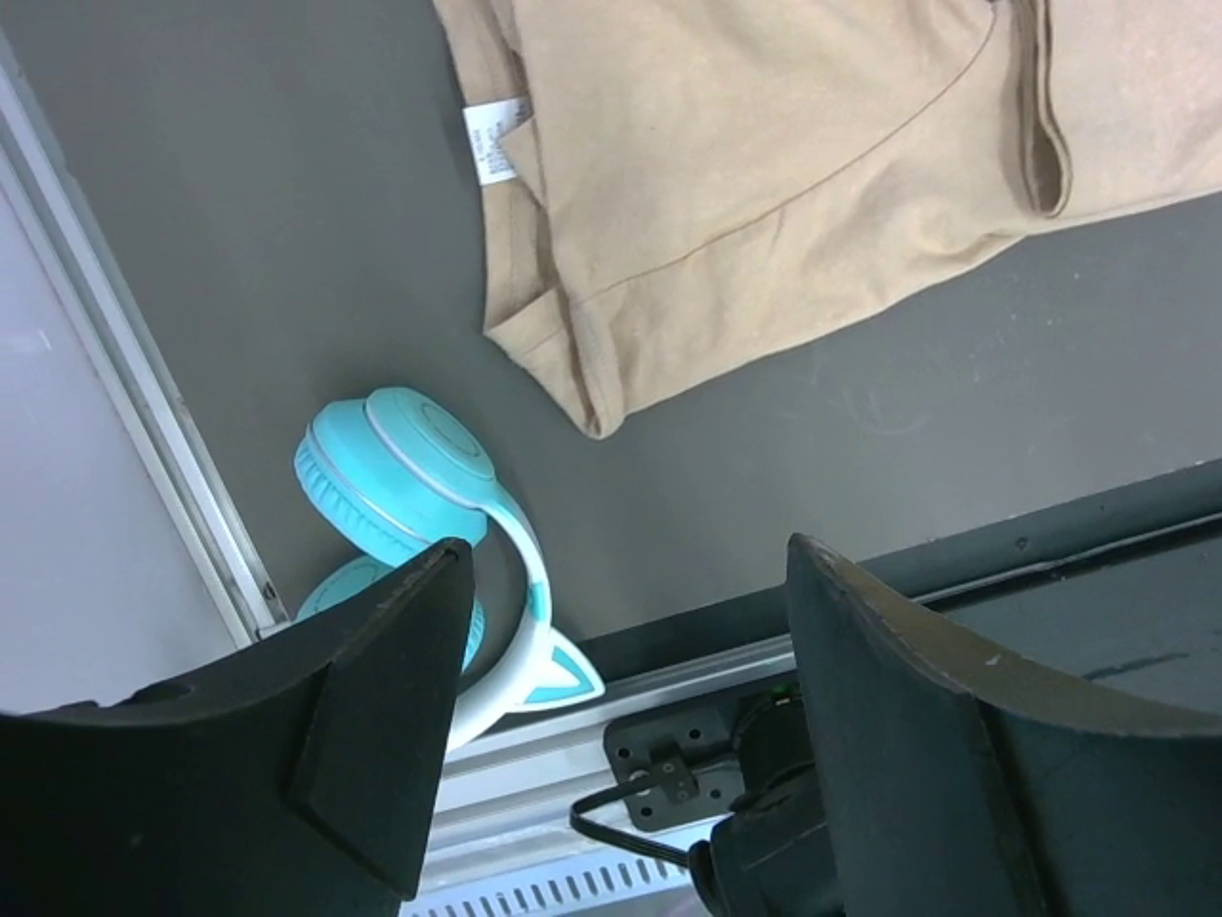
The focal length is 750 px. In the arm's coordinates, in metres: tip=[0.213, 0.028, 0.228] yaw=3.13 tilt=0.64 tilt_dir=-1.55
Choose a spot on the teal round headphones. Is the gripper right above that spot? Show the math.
Teal round headphones: at (392, 469)
Where the gripper would land: (641, 398)
Error right in the image ≈ -0.097 m
Error up in the image ≈ -0.017 m
Image right, in the arm's axes = (cos(yaw), sin(yaw)) = (cos(3.13), sin(3.13)) = (-1.000, 0.012)
Image up, in the arm's axes = (-sin(yaw), cos(yaw)) = (-0.012, -1.000)
Move = error right * image right + error up * image up = -0.097 * (-1.000, 0.012) + (-0.017) * (-0.012, -1.000) = (0.097, 0.016) m
Goal = tip + move = (0.213, 0.028) + (0.097, 0.016) = (0.310, 0.044) m
Length of the move = sqrt(0.097^2 + 0.016^2) = 0.098 m
Lined up (within 0.02 m)? 0.098 >= 0.02, so no
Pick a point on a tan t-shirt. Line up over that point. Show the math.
Tan t-shirt: at (749, 172)
Where the gripper would land: (641, 398)
Error right in the image ≈ 0.049 m
Error up in the image ≈ 0.101 m
Image right, in the arm's axes = (cos(yaw), sin(yaw)) = (cos(3.13), sin(3.13)) = (-1.000, 0.012)
Image up, in the arm's axes = (-sin(yaw), cos(yaw)) = (-0.012, -1.000)
Move = error right * image right + error up * image up = 0.049 * (-1.000, 0.012) + 0.101 * (-0.012, -1.000) = (-0.050, -0.100) m
Goal = tip + move = (0.213, 0.028) + (-0.050, -0.100) = (0.163, -0.072) m
Length of the move = sqrt((-0.050)^2 + (-0.100)^2) = 0.112 m
Lined up before the move (within 0.02 m)? 0.112 >= 0.02, so no
